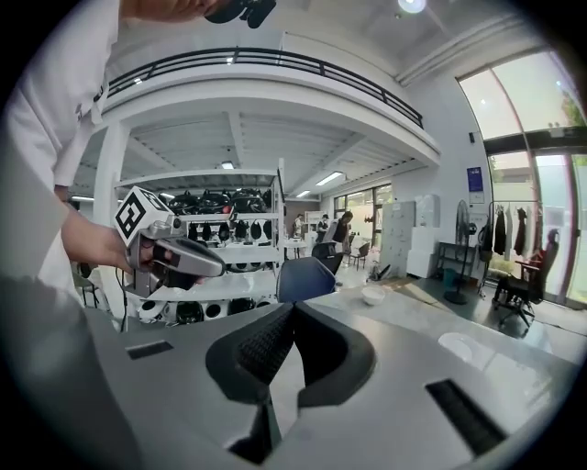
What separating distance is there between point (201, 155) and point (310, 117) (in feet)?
8.036

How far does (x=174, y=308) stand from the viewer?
131.2 cm

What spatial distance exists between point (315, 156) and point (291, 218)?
2.664 metres

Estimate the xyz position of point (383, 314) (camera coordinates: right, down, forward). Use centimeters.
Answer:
(35.0, 31.0, 44.5)

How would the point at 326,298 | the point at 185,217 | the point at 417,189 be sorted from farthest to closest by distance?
the point at 417,189, the point at 185,217, the point at 326,298

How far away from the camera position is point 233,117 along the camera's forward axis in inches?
53.45

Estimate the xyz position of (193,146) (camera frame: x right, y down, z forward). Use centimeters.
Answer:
(-192.5, -170.5, 205.4)

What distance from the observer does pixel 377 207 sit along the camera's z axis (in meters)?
3.975

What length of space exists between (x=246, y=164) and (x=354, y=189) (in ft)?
11.993

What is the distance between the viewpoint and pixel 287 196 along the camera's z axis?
5.196 metres

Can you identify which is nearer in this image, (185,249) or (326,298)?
(185,249)

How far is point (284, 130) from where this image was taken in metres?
2.005

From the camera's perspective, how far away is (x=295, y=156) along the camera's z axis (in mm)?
2946

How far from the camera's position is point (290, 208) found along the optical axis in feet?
17.220

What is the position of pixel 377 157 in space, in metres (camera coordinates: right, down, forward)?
(1.947, -1.819, 2.719)

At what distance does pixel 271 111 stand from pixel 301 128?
846mm

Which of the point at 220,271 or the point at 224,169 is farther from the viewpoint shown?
the point at 224,169

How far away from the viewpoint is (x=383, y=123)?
144.8 centimetres

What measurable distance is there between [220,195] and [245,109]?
3.359ft

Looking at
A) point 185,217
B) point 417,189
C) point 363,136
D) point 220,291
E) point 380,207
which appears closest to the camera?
point 185,217

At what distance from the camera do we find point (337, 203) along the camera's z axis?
5.029 meters

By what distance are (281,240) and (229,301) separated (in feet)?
3.455
